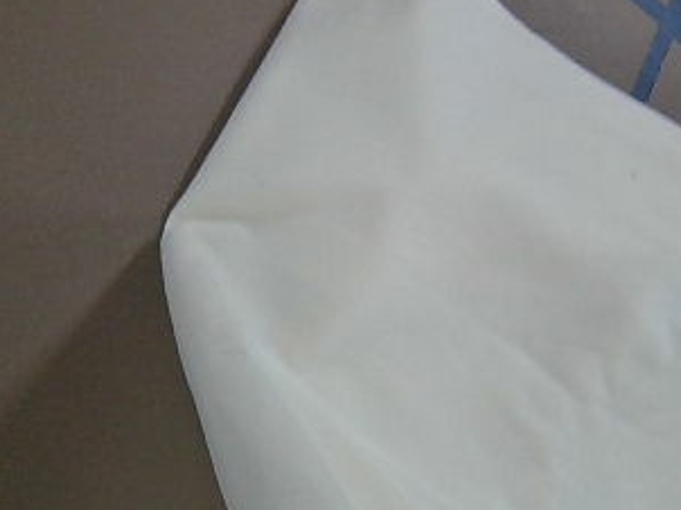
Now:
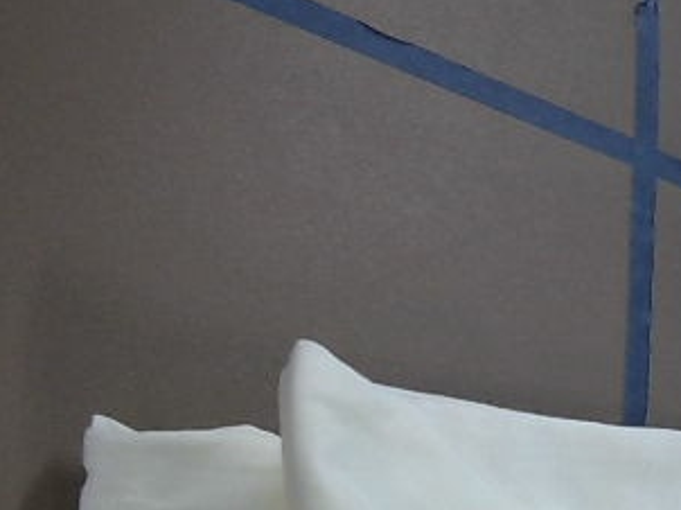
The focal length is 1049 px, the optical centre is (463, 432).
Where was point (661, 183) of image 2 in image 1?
[676, 44]
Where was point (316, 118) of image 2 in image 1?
out of view
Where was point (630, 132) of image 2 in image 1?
[665, 1]
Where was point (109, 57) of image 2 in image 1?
out of view
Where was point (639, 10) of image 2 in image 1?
out of view
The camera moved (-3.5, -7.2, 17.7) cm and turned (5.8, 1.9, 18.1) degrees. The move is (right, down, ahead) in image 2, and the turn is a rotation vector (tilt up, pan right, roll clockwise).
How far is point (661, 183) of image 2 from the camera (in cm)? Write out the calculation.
Same point in image 1: (676, 44)
Lens distortion: small
With the camera's turn undone = (676, 44) rotated by (-5.8, -1.9, -18.1) degrees = (524, 121)
Shift in x = 524 − 661 = -137 px
Pixels from centre = 524 − 463 = 61 px
Depth = (focal length × move right − pixels from centre × move ahead) / shift = (1049 × (-3.5) − 61 × 17.7) / (-137) = (-3671.5 − 1079.7) / (-137) = -4751.2 / (-137) = 34.7 cm
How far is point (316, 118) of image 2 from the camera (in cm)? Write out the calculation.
Same point in image 1: out of view, so can't triangulate
Estimated depth ≈ 28.0 cm
